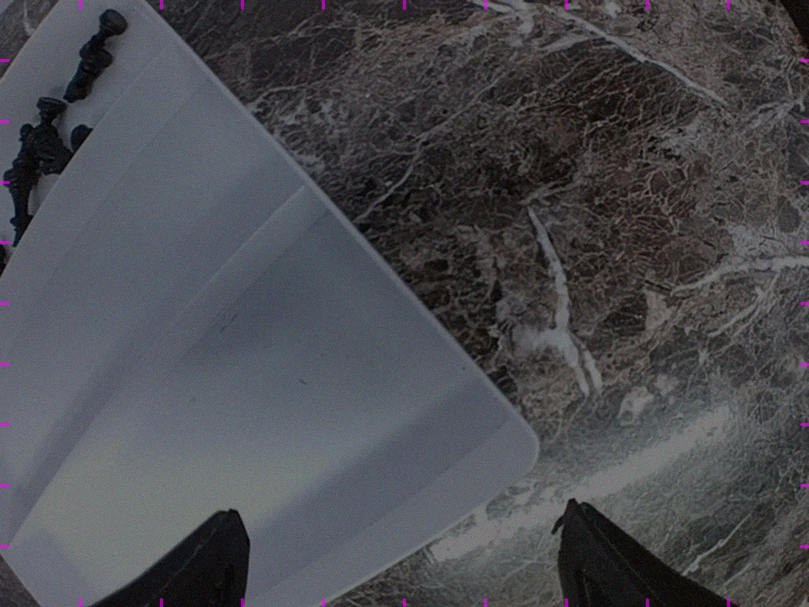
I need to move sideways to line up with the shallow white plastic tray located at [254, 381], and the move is 2.2 in left.
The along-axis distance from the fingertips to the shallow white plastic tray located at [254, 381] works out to 2.8 in.
